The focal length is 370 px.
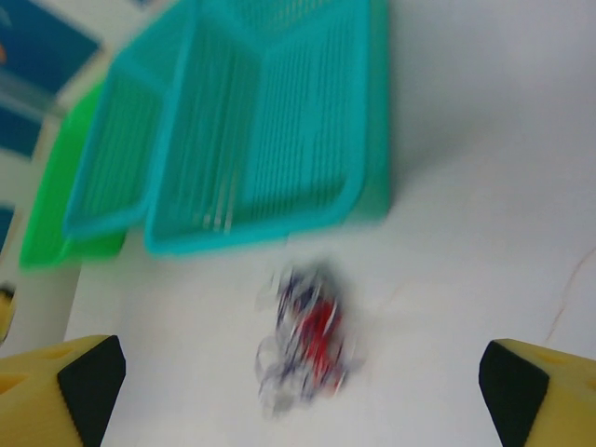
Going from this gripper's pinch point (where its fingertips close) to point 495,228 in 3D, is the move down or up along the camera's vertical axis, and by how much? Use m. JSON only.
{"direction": "up", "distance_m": 0.030}

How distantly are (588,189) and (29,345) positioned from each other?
2.884ft

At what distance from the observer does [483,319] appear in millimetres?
250

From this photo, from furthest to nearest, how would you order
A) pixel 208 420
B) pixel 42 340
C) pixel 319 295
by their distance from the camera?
pixel 42 340
pixel 208 420
pixel 319 295

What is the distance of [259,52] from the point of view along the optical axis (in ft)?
1.668

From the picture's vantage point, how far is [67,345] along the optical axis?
8.4 cm

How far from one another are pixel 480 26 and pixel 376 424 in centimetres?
34.2

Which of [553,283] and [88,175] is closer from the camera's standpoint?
[553,283]

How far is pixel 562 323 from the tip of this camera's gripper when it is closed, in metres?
0.207

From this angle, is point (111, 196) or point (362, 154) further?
point (111, 196)

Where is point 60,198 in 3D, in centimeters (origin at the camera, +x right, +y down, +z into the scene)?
(-49.8, -5.2, 76.8)

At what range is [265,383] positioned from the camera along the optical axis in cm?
35.5

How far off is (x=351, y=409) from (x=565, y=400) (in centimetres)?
25.4

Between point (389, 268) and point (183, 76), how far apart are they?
331 mm

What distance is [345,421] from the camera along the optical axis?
11.47 inches

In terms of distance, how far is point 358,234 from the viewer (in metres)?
0.336

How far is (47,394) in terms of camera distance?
0.068 metres

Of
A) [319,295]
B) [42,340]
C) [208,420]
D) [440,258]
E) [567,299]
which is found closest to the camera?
[567,299]

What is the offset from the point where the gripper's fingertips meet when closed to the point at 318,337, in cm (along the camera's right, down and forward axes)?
(1.7, 6.1, 21.1)

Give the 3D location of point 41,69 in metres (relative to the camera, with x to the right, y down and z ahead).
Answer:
(-0.496, -0.300, 0.705)

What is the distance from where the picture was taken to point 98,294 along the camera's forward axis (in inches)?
25.95

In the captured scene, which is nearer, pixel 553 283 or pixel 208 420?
pixel 553 283

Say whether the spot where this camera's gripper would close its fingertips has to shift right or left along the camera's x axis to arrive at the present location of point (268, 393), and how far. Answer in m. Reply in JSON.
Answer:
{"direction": "left", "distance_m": 0.028}

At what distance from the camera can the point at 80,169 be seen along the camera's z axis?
22.87 inches

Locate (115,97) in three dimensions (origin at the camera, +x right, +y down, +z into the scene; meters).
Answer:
(-0.317, -0.222, 0.639)

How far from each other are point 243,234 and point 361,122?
116 mm

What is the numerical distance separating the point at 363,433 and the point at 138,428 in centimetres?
33.1
